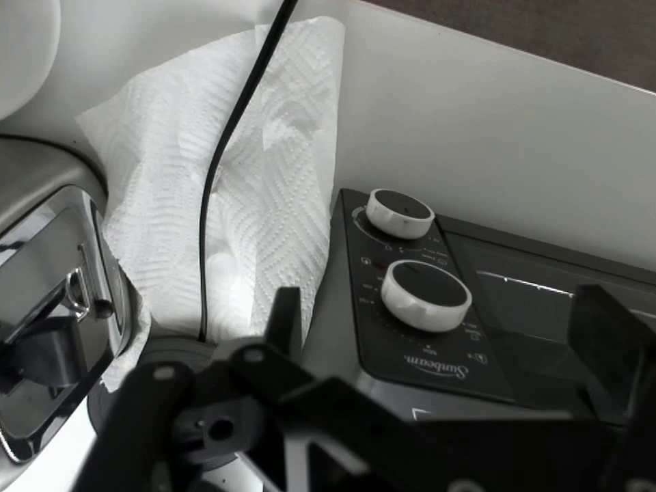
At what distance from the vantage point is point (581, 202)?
0.410m

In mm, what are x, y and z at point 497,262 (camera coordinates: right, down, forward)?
(117, 11, 345)

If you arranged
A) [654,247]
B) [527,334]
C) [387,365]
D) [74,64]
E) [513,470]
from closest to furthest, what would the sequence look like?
[513,470] → [387,365] → [527,334] → [74,64] → [654,247]

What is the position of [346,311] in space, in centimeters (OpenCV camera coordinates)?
(0.9, 3.3, 25.0)

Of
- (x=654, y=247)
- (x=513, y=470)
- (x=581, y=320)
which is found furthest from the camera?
(x=654, y=247)

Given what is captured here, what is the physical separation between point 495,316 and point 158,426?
0.733ft

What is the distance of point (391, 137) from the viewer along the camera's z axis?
0.380 metres

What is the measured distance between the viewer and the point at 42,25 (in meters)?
0.317

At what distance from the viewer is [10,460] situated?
255 millimetres

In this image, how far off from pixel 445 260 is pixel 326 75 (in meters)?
0.138

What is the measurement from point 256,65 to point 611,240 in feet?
1.073

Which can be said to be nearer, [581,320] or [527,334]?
[581,320]

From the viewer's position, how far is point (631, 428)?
82 mm

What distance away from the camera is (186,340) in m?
0.414

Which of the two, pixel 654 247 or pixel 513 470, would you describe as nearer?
pixel 513 470

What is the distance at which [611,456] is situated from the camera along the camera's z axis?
74mm

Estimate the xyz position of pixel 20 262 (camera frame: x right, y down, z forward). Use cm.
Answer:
(-16.1, 0.9, 26.7)

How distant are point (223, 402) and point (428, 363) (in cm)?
12.8

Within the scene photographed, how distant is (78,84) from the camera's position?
1.133 ft

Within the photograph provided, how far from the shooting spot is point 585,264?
1.309 feet

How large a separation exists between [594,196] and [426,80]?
174 millimetres

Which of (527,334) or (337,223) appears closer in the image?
(527,334)

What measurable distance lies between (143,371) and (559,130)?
1.216 ft
